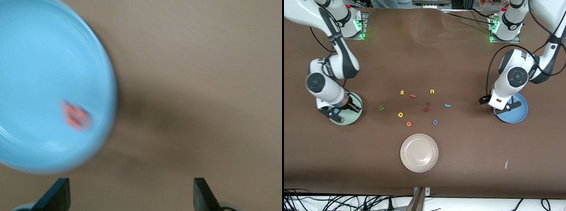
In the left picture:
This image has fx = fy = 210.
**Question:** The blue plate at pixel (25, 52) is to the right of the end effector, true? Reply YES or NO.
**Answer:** NO

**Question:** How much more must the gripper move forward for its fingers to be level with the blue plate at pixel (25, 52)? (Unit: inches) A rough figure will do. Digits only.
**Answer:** 3

